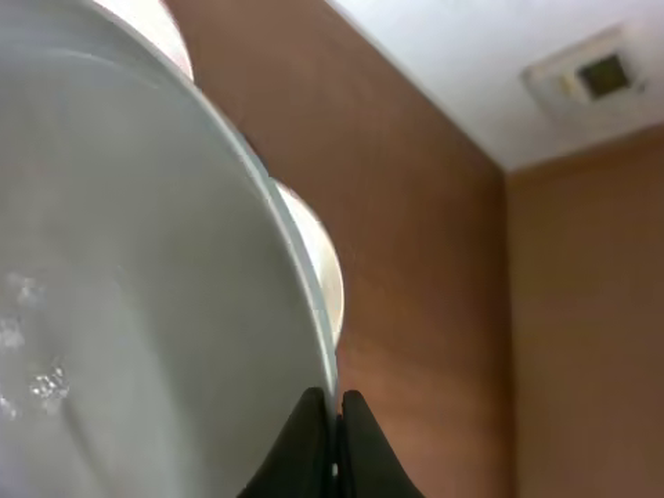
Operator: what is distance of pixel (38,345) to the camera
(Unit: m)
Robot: About 0.123 metres.
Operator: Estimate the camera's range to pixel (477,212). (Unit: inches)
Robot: I'd say 29.0 inches.
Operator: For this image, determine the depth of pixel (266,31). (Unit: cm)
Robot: 47.3 centimetres from the camera.
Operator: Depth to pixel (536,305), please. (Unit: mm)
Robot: That's 738 millimetres.
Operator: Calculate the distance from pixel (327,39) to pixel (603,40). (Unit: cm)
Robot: 36.1 centimetres
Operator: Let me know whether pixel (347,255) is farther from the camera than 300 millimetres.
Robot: Yes.
